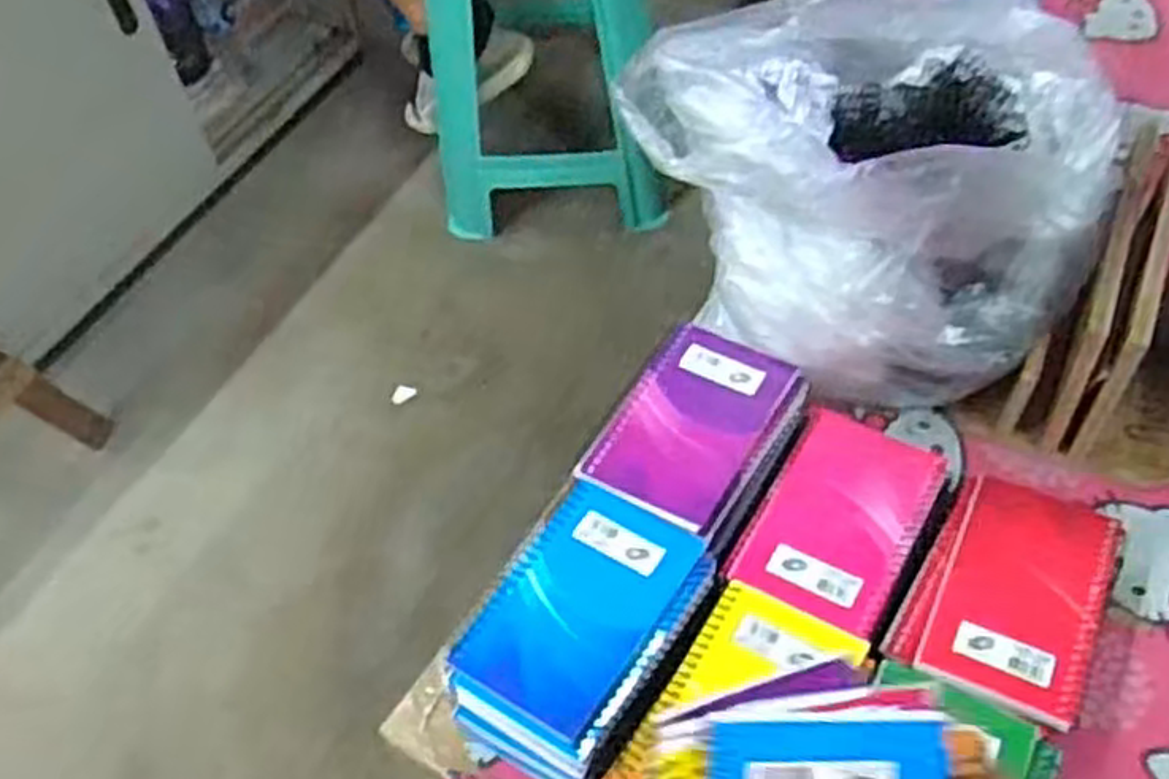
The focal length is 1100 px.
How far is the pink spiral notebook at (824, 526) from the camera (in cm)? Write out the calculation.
Edges: (883, 431), (800, 612)
Real size ~ 11.4 cm
Size in pixels = sqrt((883 - 800)**2 + (612 - 431)**2) = 199 px
Distance from the camera = focal length * real size / size in pixels = 1100 * 11.4 / 199 = 63.0 cm
